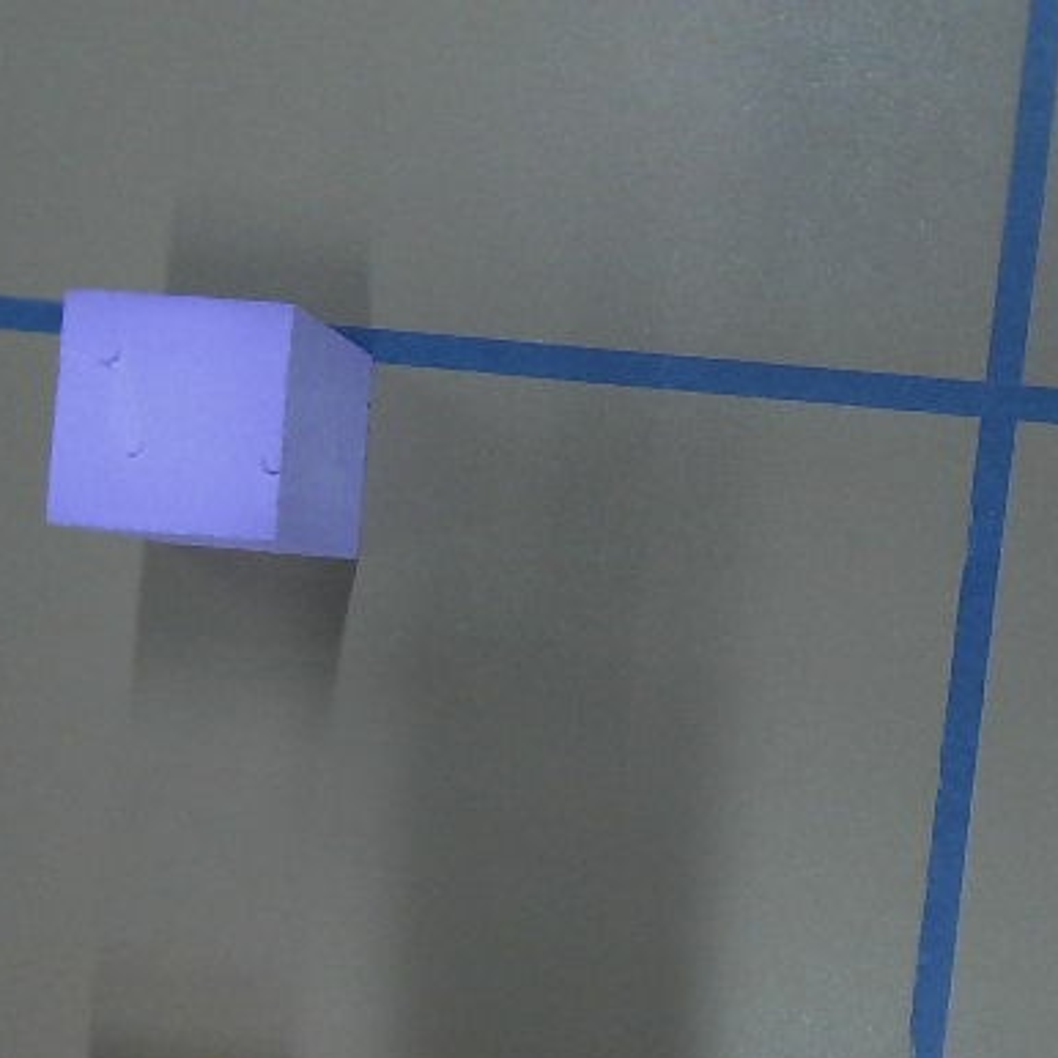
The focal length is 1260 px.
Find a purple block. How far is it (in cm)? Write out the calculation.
Position in the image: (209, 412)
Edge pixels: (55, 409), (366, 435)
Size in pixels = √((366 − 55)² + (435 − 409)²) = 312 px
Actual size ≈ 8.2 cm
Depth = focal length × actual size / size in pixels = 1260 × 8.2 / 312 = 33.1 cm
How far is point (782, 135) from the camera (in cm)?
36.6
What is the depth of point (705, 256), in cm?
36.8
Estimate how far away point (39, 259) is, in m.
0.386
